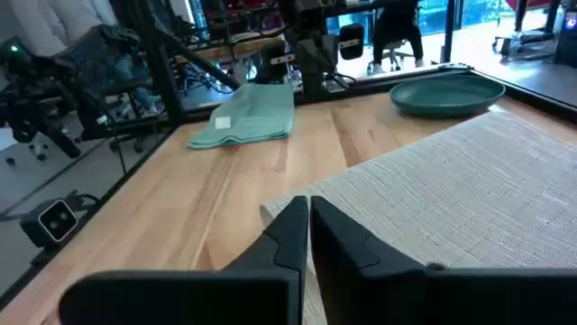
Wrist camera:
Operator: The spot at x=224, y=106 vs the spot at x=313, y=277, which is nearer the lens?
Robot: the spot at x=313, y=277
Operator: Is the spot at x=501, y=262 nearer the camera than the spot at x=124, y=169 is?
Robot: yes
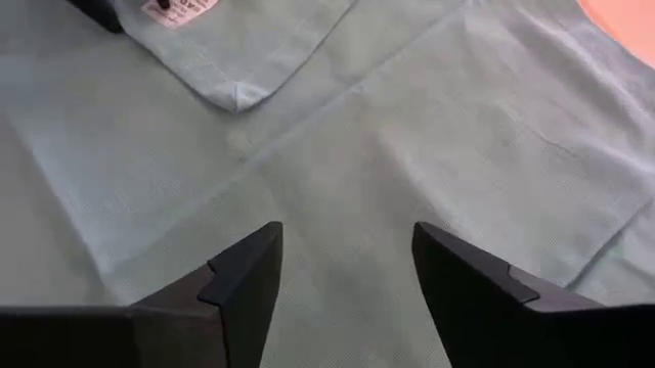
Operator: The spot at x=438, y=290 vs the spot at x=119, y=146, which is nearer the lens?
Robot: the spot at x=438, y=290
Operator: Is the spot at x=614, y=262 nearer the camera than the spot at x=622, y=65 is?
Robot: yes
